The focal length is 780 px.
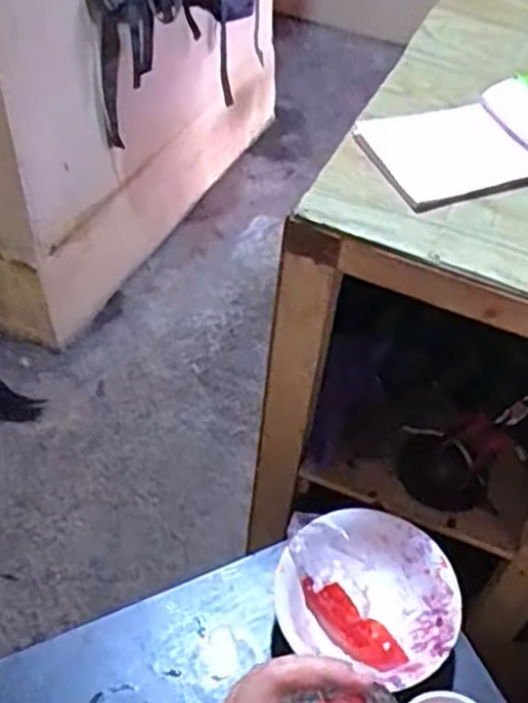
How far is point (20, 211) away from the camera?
1.50 m

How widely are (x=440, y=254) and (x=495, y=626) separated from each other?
1.639 ft

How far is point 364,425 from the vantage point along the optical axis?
83.0 centimetres

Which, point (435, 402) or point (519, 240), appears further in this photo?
point (435, 402)

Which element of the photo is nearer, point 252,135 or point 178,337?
point 178,337

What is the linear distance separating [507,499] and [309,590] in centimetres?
28.4

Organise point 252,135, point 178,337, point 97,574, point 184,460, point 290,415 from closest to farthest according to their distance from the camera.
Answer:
point 290,415, point 97,574, point 184,460, point 178,337, point 252,135

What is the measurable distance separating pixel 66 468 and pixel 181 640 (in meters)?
0.94

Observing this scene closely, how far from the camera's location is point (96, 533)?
146.9 cm

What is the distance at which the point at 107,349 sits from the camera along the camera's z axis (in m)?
1.74

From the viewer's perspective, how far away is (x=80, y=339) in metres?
1.75

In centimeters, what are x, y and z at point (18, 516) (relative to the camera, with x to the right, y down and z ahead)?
(-45.9, 30.9, 148.7)

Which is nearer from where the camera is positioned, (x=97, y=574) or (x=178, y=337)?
(x=97, y=574)

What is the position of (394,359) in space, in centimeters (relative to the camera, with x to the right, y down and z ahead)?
(13.5, 0.8, 79.5)

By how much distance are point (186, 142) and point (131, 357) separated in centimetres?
57.6

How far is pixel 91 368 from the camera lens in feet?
5.58

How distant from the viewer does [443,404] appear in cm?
81.7

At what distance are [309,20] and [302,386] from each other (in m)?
2.32

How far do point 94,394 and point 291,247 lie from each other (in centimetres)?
112.6

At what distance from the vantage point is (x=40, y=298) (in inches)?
64.37

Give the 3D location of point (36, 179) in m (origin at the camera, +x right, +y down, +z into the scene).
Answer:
(-0.437, -0.331, 1.512)

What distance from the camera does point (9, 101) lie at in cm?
142.2

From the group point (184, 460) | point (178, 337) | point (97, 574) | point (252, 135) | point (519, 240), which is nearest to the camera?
point (519, 240)
